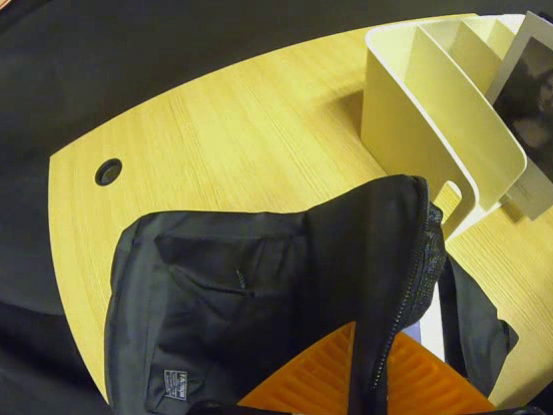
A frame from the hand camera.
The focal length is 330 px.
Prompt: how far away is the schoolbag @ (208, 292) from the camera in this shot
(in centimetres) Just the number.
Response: 33

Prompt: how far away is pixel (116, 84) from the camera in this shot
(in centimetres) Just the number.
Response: 49

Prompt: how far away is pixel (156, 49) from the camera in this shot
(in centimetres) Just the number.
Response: 46

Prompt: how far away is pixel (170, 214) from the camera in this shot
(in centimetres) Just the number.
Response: 38

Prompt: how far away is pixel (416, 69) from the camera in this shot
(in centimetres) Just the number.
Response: 35

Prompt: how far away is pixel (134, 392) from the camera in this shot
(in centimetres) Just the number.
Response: 27

